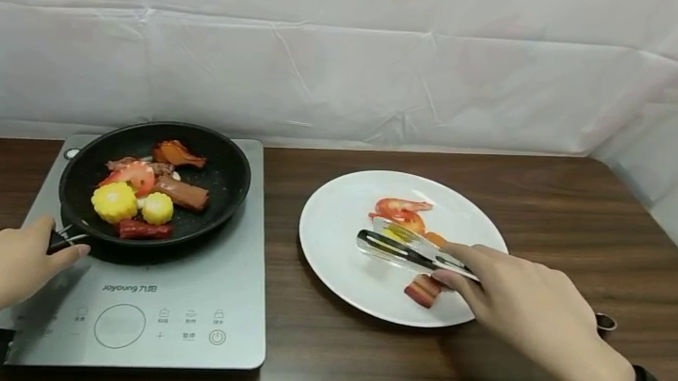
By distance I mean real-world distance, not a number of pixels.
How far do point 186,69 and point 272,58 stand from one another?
11.2cm

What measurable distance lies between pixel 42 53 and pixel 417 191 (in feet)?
1.689

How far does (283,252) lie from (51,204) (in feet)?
0.927

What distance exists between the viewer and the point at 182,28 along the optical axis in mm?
487

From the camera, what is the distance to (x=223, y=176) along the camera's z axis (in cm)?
52.9

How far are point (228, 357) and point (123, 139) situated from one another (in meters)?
0.319

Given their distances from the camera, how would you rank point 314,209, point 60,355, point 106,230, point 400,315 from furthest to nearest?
point 314,209 → point 400,315 → point 106,230 → point 60,355

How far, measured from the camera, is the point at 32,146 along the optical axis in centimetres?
59.8

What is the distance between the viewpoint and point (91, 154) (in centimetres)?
47.7

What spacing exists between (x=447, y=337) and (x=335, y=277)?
0.441ft

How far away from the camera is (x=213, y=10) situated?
1.576ft

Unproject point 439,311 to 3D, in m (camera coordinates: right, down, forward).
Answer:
(0.105, 0.145, 0.506)

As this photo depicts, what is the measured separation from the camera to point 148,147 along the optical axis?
0.530m

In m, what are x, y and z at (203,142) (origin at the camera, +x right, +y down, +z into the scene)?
(-0.173, -0.068, 0.539)

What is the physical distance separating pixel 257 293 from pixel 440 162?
420 millimetres

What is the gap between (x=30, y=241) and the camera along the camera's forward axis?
0.330m

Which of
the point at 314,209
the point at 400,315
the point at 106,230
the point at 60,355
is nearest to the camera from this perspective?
the point at 60,355

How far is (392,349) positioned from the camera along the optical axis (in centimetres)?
47.6

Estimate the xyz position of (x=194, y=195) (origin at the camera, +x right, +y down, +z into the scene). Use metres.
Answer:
(-0.164, 0.006, 0.480)

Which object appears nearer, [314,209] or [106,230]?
[106,230]

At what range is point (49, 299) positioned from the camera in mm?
389

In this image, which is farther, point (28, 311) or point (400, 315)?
point (400, 315)

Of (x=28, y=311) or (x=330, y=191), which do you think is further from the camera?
(x=330, y=191)
